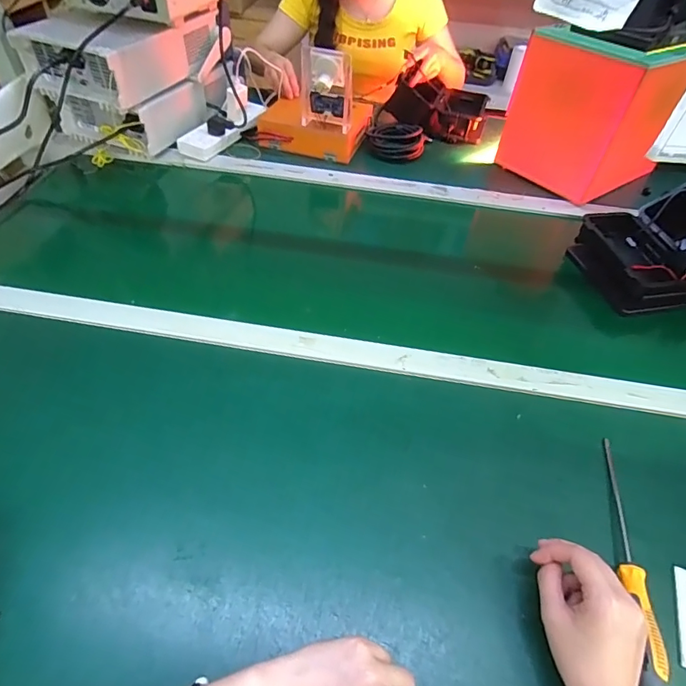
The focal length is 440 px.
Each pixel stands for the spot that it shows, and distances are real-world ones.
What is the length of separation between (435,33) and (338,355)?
101.9 cm

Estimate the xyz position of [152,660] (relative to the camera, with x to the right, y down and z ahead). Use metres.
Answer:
(-0.158, 0.264, 0.370)

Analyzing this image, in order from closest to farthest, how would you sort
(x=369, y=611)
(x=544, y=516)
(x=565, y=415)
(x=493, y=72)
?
(x=369, y=611)
(x=544, y=516)
(x=565, y=415)
(x=493, y=72)

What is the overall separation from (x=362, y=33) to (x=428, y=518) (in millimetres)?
1167

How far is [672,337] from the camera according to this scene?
2.533 feet

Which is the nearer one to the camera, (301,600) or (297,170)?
(301,600)

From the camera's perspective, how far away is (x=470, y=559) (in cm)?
43.5

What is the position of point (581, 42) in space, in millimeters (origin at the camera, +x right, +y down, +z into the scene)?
(405, -512, 757)

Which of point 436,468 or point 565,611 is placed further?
point 436,468

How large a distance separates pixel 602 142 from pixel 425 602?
79.0 cm

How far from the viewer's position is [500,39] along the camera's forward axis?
84.15 inches

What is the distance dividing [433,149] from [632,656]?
0.932 m

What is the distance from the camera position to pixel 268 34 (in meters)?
1.151

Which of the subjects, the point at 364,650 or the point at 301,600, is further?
the point at 301,600

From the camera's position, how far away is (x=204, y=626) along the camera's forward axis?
1.270ft

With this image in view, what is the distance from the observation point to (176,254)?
93.2 centimetres

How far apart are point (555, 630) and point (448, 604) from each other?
0.295 ft

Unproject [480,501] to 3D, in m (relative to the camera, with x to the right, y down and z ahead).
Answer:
(0.146, 0.169, 0.475)

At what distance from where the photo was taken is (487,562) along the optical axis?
435 millimetres

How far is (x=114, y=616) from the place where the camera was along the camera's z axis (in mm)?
388

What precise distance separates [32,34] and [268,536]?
943 millimetres

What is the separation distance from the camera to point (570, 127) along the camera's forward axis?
0.813 m

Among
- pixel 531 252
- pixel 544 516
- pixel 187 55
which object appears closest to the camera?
pixel 544 516
